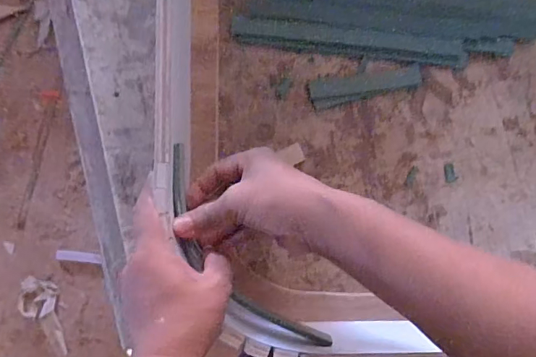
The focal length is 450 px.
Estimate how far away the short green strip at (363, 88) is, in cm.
49.6
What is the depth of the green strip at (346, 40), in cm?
49.0
